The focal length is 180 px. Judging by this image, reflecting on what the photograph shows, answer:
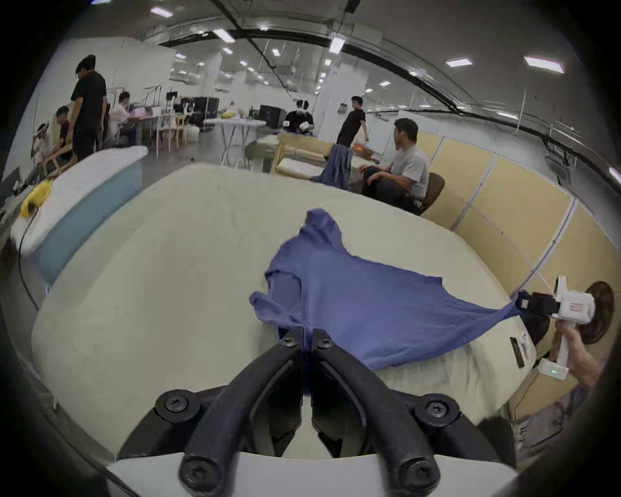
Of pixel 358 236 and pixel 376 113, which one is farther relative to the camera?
pixel 376 113

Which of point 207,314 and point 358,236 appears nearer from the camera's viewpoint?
point 207,314

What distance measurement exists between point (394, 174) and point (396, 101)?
7609 mm

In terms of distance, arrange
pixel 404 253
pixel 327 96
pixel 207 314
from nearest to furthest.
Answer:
pixel 207 314 < pixel 404 253 < pixel 327 96

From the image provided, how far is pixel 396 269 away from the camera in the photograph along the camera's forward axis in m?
0.526

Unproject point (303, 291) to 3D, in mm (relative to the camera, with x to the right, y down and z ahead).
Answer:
(-16, 85, 372)

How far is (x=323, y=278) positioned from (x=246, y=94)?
824.4 cm

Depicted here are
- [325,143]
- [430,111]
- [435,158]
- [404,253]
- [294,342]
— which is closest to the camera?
[294,342]

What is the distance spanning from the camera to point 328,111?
5.016m

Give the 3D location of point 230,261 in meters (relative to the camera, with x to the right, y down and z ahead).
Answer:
(-0.185, 0.029, 0.398)

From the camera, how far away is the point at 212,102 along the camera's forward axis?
4.250 meters

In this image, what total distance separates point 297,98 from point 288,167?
676.8cm

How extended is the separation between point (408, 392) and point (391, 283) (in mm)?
279

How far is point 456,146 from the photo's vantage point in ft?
5.232

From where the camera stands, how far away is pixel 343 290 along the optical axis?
402 millimetres

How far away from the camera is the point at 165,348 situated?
21.1 centimetres

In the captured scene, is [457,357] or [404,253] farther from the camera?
[404,253]

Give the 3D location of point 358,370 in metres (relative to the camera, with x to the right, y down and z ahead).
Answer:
(0.021, 0.052, 0.067)

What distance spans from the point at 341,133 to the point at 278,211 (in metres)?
3.171

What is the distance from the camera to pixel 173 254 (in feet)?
1.168

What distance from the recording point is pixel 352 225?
27.49 inches

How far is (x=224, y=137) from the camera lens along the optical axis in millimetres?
1464

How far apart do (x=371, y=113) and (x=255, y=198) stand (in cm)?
814.1
